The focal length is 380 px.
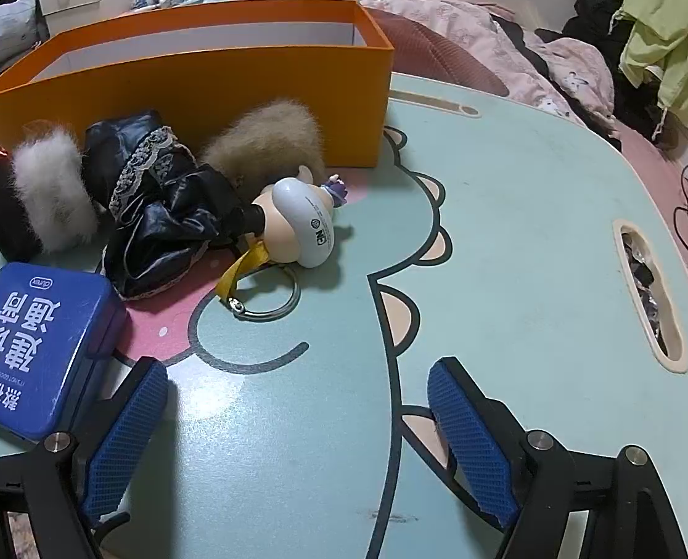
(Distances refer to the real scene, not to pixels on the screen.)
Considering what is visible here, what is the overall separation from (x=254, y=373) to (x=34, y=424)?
77 mm

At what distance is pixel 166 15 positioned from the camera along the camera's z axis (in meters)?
0.221

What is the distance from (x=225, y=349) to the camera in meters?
0.129

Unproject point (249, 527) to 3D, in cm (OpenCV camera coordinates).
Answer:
(-2.5, 7.2, 9.0)

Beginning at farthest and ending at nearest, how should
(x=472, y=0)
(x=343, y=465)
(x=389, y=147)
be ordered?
(x=472, y=0), (x=389, y=147), (x=343, y=465)

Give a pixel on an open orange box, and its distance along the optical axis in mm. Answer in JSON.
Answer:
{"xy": [200, 89], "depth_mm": 158}

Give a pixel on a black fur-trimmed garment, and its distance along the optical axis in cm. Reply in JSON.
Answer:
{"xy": [150, 194], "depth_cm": 13.0}

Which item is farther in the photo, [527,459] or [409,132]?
[409,132]

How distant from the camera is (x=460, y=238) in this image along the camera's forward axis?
0.177 m

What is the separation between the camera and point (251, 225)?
137mm

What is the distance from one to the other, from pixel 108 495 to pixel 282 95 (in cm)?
17.4

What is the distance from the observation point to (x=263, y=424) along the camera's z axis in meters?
0.113

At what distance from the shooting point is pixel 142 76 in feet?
0.478

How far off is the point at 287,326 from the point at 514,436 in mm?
89

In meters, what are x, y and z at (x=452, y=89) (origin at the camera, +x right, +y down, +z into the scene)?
(0.098, -0.161, 0.290)

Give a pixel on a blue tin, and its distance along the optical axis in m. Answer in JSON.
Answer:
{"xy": [33, 348], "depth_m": 0.095}

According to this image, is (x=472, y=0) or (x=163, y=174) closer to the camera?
(x=163, y=174)

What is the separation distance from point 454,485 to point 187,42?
326mm

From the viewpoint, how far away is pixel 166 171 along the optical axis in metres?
0.131

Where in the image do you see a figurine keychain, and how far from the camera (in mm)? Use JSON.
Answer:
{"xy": [304, 225], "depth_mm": 136}

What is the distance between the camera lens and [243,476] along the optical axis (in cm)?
10.1
